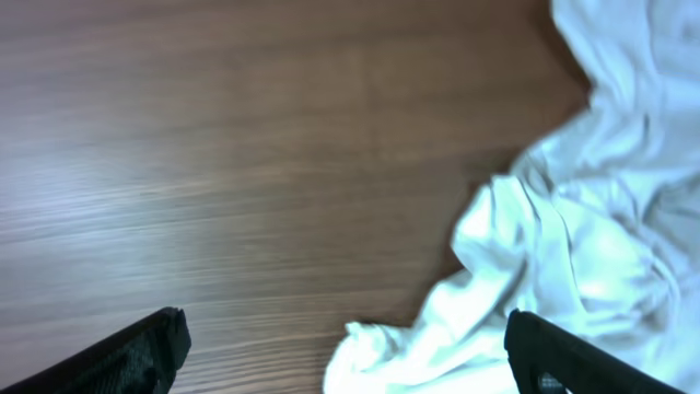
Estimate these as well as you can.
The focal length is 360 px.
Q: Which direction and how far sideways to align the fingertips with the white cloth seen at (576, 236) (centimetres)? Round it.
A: right: 17 cm
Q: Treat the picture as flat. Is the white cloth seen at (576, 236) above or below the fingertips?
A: above
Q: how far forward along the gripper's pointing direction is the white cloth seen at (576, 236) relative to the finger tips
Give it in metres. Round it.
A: 0.15 m
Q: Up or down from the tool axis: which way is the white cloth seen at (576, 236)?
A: down
